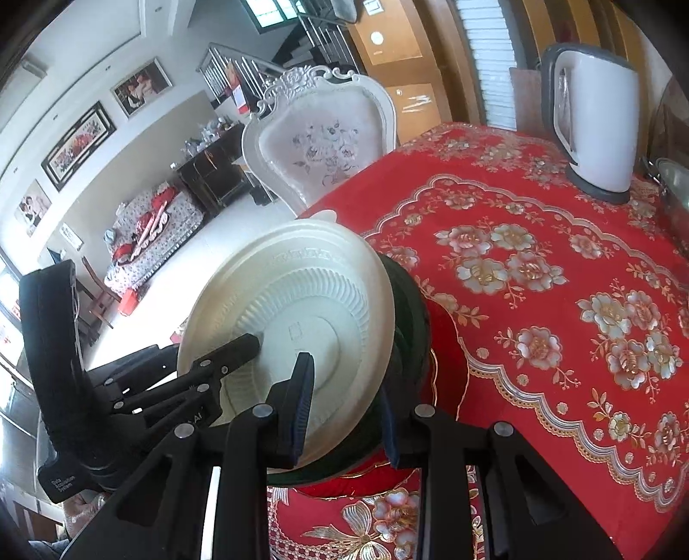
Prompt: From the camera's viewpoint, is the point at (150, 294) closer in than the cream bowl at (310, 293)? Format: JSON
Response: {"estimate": false}

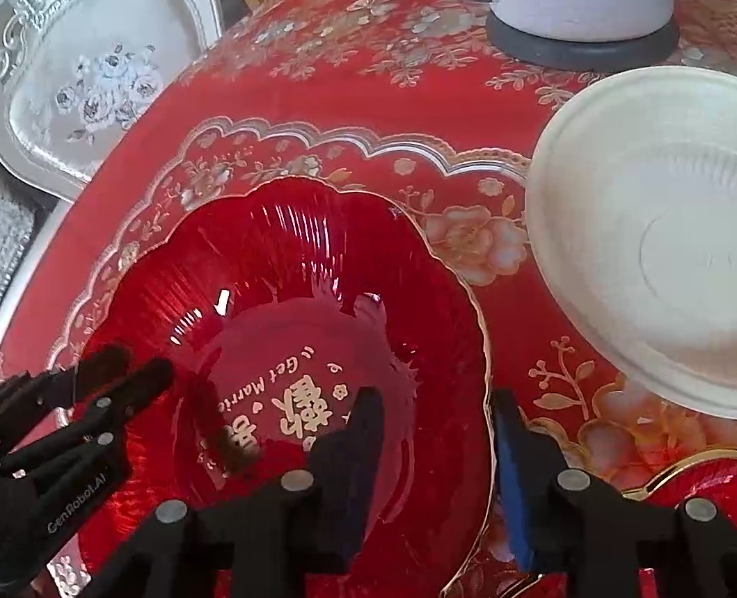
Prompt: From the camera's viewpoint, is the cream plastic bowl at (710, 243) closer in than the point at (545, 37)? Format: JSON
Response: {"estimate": true}

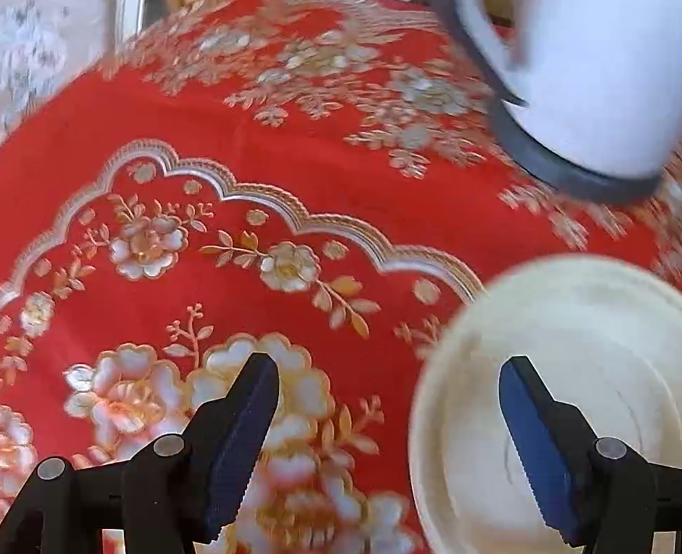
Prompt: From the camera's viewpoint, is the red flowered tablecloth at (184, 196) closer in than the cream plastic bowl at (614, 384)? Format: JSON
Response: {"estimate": false}

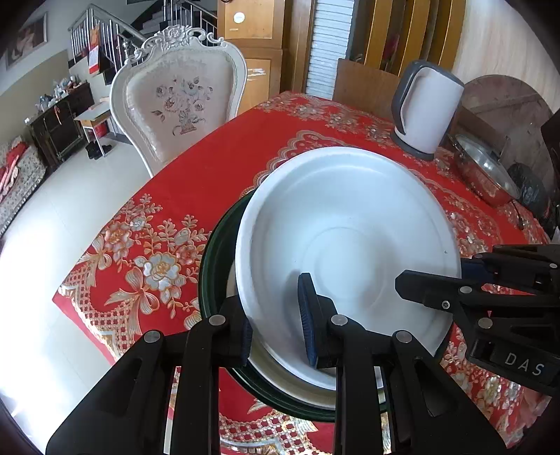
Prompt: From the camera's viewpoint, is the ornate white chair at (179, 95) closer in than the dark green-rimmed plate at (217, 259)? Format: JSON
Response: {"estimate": false}

